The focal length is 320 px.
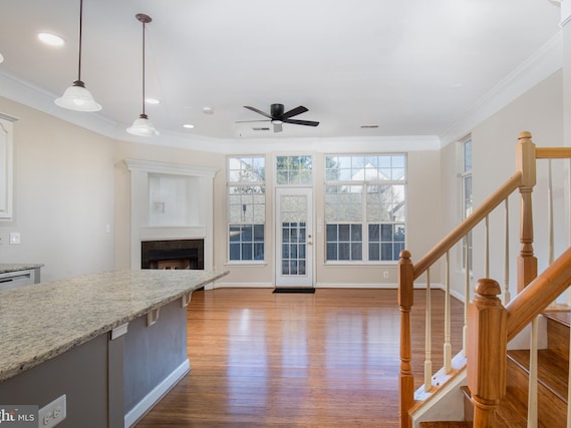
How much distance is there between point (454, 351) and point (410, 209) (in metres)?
3.31

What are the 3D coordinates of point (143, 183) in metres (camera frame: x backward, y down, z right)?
(-5.48, -0.51, -2.40)

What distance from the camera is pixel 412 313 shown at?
176 inches

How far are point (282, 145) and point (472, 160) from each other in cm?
322

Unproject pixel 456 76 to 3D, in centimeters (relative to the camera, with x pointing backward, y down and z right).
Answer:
(-348, -149, 185)

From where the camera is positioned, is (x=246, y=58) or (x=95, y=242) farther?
(x=95, y=242)

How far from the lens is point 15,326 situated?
1.29 m

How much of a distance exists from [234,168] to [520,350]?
5.40 metres

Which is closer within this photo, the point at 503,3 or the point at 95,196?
the point at 503,3

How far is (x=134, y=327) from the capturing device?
2.13 metres

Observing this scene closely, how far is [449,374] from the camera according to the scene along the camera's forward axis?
1.85m

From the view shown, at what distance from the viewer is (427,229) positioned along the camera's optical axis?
5.95 m

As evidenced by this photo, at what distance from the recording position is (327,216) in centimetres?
622

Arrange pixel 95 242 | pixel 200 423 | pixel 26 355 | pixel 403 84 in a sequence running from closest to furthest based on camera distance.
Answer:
pixel 26 355, pixel 200 423, pixel 403 84, pixel 95 242

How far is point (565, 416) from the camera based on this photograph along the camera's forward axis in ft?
4.19

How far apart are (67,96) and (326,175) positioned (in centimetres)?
467

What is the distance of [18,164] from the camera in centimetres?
363

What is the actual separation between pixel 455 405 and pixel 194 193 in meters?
5.35

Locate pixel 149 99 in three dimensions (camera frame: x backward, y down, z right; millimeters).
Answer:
(-4198, -1477, -1758)

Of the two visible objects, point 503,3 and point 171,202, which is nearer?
point 503,3

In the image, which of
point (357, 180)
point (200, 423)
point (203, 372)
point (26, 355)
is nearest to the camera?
point (26, 355)

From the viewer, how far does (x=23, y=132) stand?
12.1 ft

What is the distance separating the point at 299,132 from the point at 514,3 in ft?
12.1
